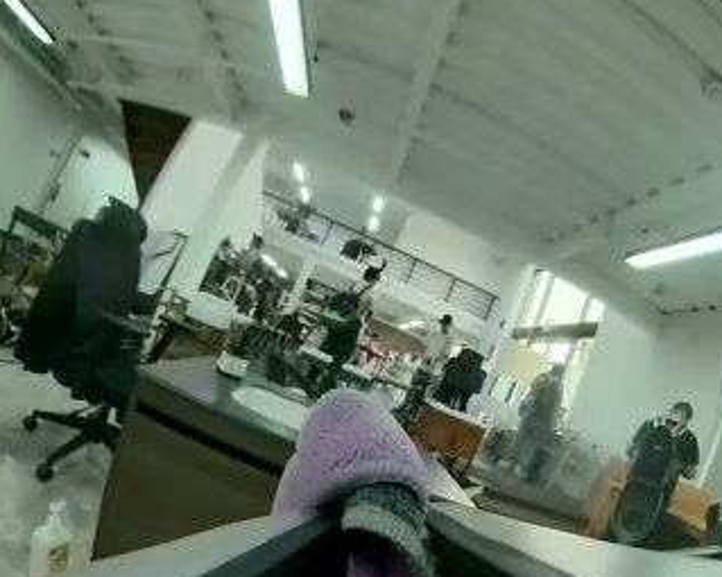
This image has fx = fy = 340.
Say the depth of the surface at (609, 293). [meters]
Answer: 3.663 meters.
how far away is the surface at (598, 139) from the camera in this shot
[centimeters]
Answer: 205.1 centimeters.
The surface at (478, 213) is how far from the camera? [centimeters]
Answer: 366.0 centimeters.
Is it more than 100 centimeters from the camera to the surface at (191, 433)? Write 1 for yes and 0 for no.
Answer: 0
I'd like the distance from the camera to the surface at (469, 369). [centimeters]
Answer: 364.6 centimeters.
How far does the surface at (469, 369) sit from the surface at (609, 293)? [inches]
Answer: 80.1 inches.
